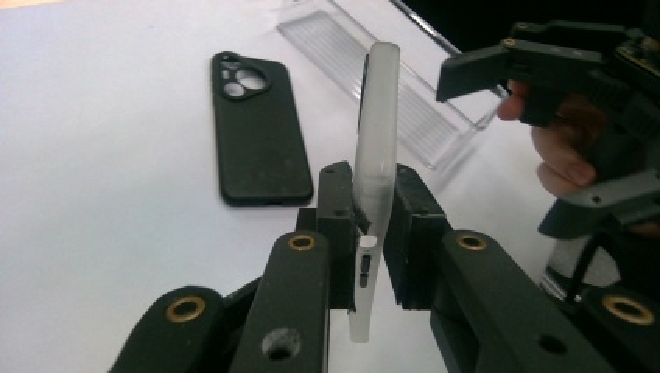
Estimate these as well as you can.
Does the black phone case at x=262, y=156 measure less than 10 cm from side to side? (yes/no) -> Yes.
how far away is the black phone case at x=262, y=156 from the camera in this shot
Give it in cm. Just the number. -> 28.2
